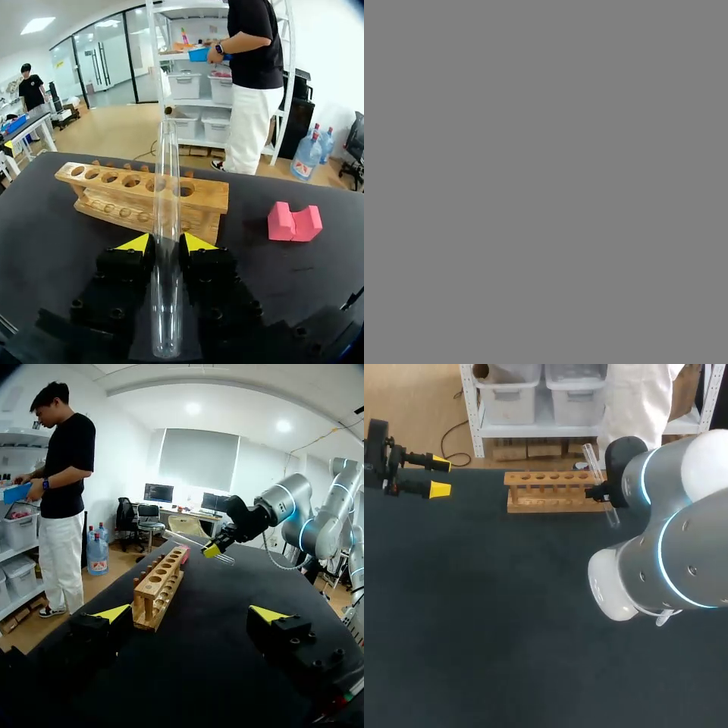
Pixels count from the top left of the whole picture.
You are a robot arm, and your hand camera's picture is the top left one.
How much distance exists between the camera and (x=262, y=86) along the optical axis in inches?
21.12

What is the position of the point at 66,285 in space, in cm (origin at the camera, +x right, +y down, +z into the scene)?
(-15.7, 14.7, 14.4)

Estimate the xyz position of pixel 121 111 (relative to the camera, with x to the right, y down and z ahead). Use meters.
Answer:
(-1.188, -1.400, 2.820)

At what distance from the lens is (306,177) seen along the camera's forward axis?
124.4cm

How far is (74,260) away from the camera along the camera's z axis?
0.174 meters

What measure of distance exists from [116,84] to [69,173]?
13.080ft

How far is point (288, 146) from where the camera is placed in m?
1.428

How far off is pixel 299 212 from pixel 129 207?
0.262 metres

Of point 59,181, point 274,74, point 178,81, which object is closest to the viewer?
point 59,181

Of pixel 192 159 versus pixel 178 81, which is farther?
pixel 192 159

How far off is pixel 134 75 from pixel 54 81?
2665 mm

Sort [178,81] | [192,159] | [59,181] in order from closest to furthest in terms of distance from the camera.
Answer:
1. [59,181]
2. [178,81]
3. [192,159]

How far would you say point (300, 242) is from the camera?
0.598ft

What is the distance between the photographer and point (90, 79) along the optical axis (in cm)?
302.9

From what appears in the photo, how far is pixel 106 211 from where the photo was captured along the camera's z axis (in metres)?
0.226

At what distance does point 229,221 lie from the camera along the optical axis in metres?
0.225

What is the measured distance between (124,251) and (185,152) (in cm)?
159.7

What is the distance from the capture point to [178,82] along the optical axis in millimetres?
1140

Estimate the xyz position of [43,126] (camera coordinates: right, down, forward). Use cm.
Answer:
(-132.4, -53.1, 104.2)

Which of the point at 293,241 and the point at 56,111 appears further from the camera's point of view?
the point at 56,111

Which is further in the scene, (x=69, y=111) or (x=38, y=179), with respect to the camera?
(x=69, y=111)

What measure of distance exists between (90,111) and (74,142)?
1586 millimetres

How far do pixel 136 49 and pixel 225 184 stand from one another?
3.519m
